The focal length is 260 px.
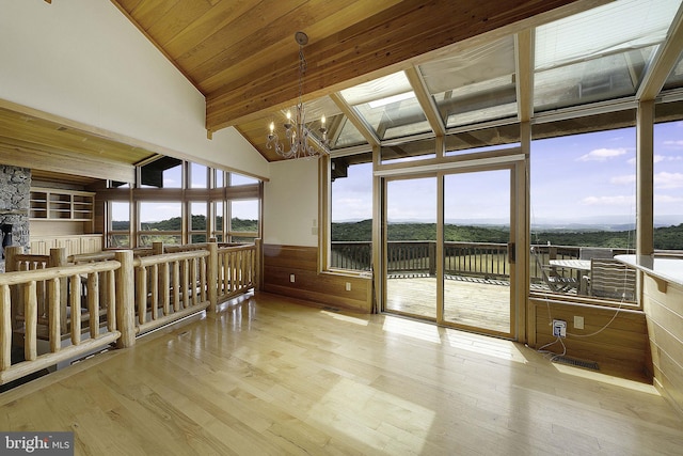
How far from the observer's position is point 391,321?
3488 mm

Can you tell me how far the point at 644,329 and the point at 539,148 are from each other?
193 centimetres

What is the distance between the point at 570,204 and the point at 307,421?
10.5 feet

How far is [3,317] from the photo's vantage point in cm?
187

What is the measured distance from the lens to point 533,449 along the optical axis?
1483 mm

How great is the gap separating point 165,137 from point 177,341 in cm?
242

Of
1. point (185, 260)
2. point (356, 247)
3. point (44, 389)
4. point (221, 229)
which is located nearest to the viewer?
point (44, 389)

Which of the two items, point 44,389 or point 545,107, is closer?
point 44,389

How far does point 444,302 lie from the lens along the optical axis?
3430 millimetres

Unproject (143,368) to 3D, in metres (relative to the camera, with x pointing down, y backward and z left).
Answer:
(1.23, -2.27, 1.72)

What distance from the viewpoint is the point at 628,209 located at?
2.49 meters

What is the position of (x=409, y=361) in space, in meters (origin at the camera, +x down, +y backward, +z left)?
(1.26, -2.46, -0.64)

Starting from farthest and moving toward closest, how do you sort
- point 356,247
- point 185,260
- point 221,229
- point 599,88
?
point 221,229 → point 356,247 → point 185,260 → point 599,88

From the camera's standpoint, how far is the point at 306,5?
2348 millimetres

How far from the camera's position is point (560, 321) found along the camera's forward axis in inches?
105

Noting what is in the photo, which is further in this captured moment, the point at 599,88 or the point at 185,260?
the point at 185,260

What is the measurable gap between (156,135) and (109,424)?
2.89 m

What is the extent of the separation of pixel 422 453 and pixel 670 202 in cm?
295

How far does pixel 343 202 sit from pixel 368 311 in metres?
1.73

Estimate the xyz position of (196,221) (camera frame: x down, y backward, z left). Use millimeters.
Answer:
(-165, -6715, 3721)

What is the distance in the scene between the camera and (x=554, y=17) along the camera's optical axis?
1.64 meters

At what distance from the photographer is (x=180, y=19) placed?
287cm

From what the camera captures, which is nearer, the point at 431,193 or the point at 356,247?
the point at 431,193
